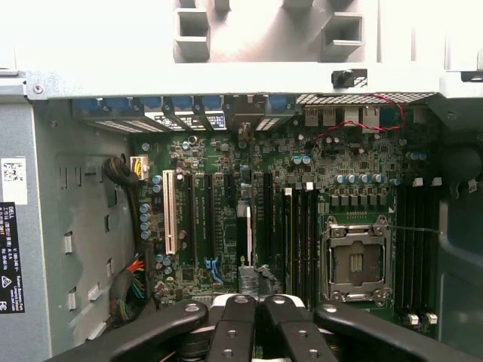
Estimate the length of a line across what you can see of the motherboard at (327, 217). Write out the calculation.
Real span: about 31.5 cm
Edges: (141, 212), (436, 221)
Apparent span = sqrt((436 - 141)^2 + (221 - 212)^2) = 295 px
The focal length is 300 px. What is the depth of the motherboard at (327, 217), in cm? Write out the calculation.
Depth = focal length * real span / apparent span = 300 * 31.5 / 295 = 32.0 cm
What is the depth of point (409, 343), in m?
0.08
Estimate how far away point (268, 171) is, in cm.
31.3
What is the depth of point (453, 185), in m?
0.30
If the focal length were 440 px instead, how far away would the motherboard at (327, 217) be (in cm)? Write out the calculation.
Depth = focal length * real span / apparent span = 440 * 31.5 / 295 = 47.0 cm
